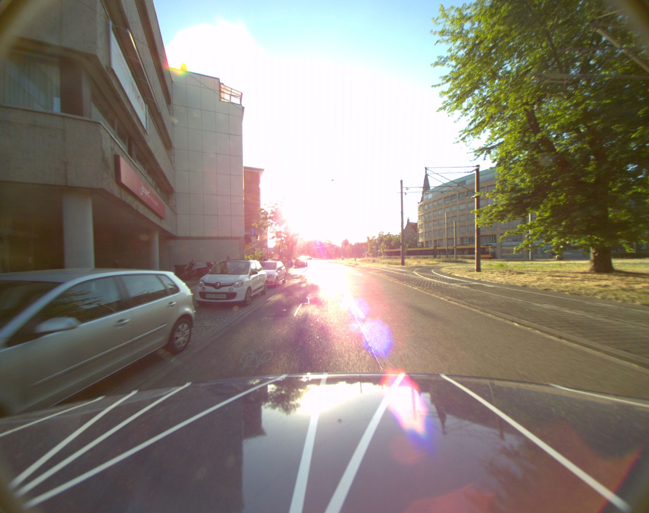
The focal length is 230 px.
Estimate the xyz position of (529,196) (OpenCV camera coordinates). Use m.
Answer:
(10.22, -3.13, 11.45)

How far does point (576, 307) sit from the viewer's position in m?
6.58

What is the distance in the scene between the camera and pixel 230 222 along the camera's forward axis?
853 inches

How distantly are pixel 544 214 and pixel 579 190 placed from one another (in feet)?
5.09

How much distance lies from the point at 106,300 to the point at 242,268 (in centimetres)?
570

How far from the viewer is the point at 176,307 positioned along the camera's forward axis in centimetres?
386

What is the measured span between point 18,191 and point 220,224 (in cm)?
1522

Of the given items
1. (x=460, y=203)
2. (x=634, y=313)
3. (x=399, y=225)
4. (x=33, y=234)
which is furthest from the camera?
(x=460, y=203)

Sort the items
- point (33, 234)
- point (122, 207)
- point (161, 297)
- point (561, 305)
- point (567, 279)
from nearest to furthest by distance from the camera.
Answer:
point (161, 297), point (561, 305), point (122, 207), point (567, 279), point (33, 234)

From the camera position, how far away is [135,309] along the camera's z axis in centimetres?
328

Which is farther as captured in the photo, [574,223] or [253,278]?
[574,223]

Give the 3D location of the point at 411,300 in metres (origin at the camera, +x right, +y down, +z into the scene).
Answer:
(3.21, 1.54, 8.52)

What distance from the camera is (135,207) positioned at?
9.74m

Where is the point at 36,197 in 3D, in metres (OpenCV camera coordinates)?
(-8.71, -1.87, 6.87)

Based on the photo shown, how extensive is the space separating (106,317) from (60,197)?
23.0 feet

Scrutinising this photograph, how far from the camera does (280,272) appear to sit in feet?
43.3

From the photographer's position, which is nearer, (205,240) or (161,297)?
(161,297)

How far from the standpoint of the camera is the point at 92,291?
106 inches

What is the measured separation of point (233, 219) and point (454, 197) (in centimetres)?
7513

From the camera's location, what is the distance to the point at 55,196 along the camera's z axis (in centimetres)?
689

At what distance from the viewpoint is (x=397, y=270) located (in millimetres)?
22686

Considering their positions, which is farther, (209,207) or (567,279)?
(209,207)

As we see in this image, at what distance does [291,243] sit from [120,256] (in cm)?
2745
